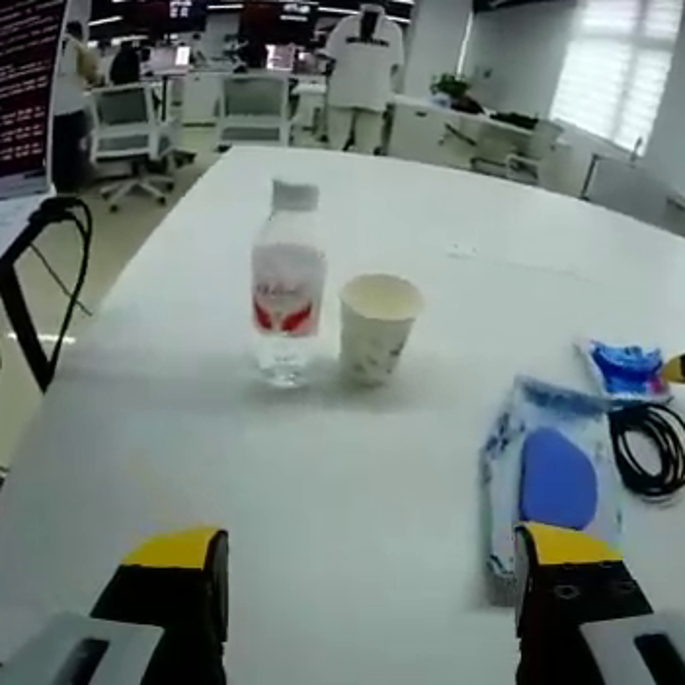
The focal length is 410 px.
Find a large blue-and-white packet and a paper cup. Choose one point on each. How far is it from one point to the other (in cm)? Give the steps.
Large blue-and-white packet: pixel (541, 486), depth ≈ 30.1 cm
Paper cup: pixel (377, 326), depth ≈ 32.3 cm
Offset across the image ≈ 18.4 cm
Depth offset = 32.3 − 30.1 = 2.2 cm
Straight-line distance = √(offset across the image² + depth offset²) = √(18.4² + 2.2²) = 18.5 cm
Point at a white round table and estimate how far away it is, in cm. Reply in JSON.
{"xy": [221, 471], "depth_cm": 28.2}
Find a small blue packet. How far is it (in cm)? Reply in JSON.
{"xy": [625, 367], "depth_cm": 43.0}
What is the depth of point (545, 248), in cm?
73.5
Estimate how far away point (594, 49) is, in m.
3.083
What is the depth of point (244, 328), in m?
0.411
